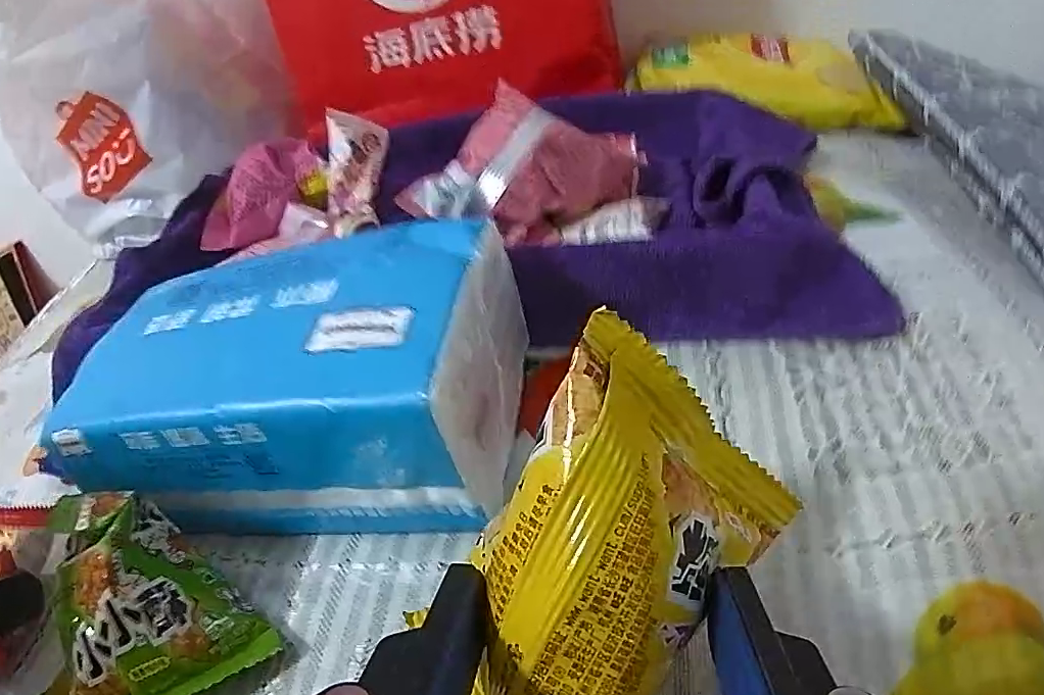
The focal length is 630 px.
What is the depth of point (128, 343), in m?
0.165
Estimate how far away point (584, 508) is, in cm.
9.9
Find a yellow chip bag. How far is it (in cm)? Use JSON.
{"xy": [633, 500], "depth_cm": 10.0}
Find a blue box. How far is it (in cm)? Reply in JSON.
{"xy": [338, 385], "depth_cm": 13.6}
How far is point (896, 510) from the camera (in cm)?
15.5
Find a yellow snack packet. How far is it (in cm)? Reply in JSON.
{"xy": [809, 81], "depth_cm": 35.3}
